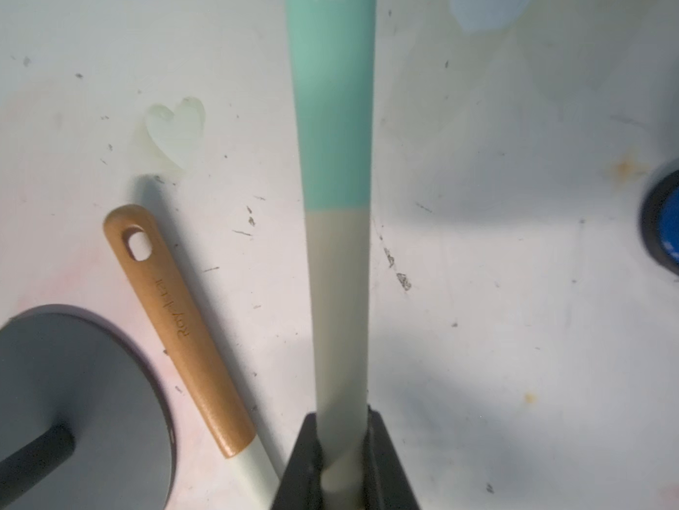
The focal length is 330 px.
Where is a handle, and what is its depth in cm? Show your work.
Location: (155, 279)
Edges: (120, 207), (241, 450)
Span in the image = sqrt((241 - 120)^2 + (450 - 207)^2) = 271 px
True span ≈ 12.7 cm
Depth = focal length * true span / span in the image = 330 * 12.7 / 271 = 15.5 cm
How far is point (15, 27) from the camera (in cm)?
18.8
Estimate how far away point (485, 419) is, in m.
0.16
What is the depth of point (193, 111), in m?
0.17
